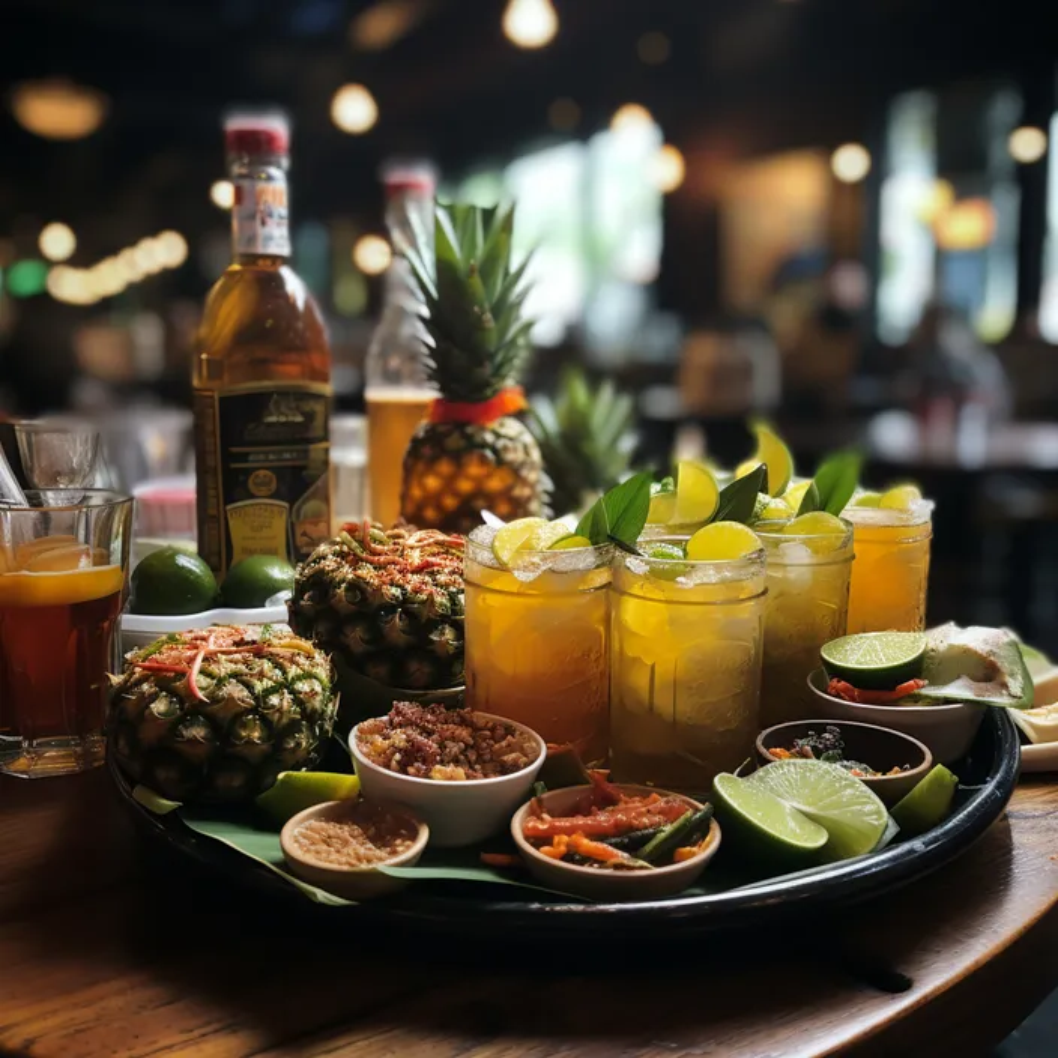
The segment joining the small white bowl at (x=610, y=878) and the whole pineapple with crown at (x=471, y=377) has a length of 56.3 centimetres.
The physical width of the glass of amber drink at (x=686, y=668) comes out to 7.6 centimetres.
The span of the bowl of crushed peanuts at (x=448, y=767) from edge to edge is 9.1 centimetres.
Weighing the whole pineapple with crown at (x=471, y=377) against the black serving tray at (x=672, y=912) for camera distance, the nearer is the black serving tray.
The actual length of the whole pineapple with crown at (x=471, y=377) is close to 23.6 centimetres.
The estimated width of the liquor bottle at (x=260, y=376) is 9.2 centimetres.
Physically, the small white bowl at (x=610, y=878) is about 8.7 centimetres in length.
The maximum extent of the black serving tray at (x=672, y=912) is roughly 39.0 centimetres.
